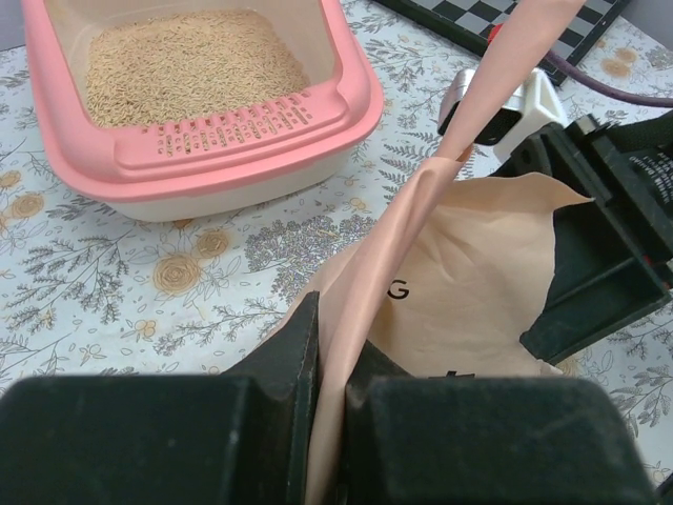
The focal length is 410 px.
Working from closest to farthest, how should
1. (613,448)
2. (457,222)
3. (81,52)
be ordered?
1. (613,448)
2. (457,222)
3. (81,52)

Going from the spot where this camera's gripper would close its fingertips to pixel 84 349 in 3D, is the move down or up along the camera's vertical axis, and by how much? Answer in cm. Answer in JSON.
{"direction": "down", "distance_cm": 5.5}

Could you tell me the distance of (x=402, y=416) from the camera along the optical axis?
0.04 m

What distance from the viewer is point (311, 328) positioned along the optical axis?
0.343ft

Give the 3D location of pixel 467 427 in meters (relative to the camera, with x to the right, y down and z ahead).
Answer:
(0.011, 0.013, 0.031)

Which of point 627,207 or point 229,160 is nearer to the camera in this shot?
point 627,207

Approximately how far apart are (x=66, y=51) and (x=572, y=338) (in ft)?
1.64

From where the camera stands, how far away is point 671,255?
18.8 cm

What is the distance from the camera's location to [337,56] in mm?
350

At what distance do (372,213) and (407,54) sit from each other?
0.847 feet

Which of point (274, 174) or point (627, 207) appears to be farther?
point (274, 174)

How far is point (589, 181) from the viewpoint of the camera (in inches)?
7.78

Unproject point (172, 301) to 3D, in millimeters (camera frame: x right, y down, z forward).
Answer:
(-129, 37, 342)

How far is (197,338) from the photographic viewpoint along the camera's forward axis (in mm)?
329

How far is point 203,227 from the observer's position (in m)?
0.38

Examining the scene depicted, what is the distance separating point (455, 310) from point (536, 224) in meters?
0.04

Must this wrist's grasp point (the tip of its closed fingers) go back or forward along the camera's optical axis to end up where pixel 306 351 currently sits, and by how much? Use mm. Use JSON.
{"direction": "back", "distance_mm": 61}

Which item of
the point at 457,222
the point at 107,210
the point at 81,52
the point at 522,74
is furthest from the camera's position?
the point at 81,52

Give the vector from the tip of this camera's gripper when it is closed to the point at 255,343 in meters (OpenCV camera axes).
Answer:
(-0.057, 0.052, 0.181)

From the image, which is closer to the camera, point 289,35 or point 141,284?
point 141,284

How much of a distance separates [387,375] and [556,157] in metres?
0.18

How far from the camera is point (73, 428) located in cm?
3.1

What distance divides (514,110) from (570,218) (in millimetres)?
74

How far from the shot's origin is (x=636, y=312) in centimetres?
18.8

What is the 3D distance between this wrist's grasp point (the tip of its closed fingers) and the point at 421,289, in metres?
0.04

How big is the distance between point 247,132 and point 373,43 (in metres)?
0.30

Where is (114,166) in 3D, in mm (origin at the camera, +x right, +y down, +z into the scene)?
(-150, -63, 287)
